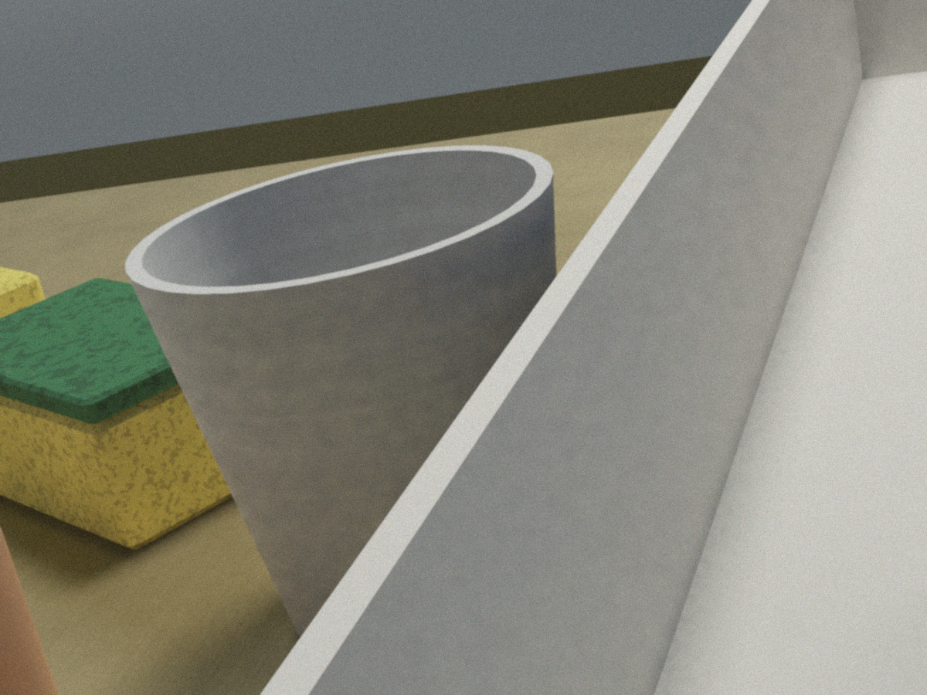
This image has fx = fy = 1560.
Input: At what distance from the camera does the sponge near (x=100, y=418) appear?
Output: 34 cm
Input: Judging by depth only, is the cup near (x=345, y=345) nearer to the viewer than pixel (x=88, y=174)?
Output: yes
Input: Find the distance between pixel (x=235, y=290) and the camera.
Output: 25 cm
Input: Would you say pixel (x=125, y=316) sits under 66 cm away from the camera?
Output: yes
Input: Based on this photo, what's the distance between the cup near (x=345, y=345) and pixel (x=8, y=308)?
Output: 25 cm
